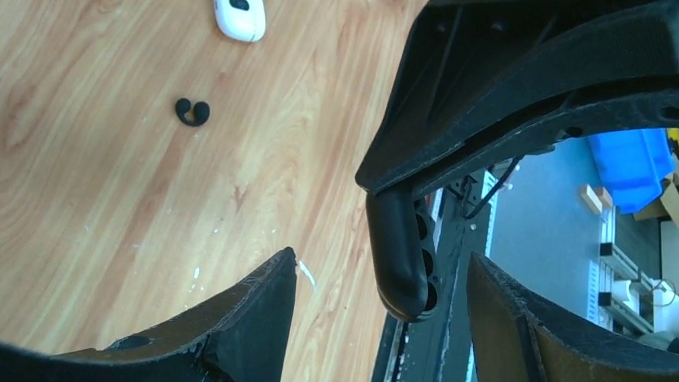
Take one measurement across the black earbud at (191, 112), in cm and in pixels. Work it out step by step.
Physical size ≈ 2.6 cm
Edge pixels: (175, 110), (208, 116)
Apparent size = √((208 − 175)² + (116 − 110)²) = 34 px
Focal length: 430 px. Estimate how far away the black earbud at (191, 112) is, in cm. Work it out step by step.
Distance from the camera = focal length × physical size ÷ apparent size = 430 × 2.6 ÷ 34 = 32.9 cm
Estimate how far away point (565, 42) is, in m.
0.123
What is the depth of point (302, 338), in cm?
40.8
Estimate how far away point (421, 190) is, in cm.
17.9
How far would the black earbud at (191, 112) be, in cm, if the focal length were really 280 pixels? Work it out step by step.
Distance from the camera = focal length × physical size ÷ apparent size = 280 × 2.6 ÷ 34 = 21.4 cm
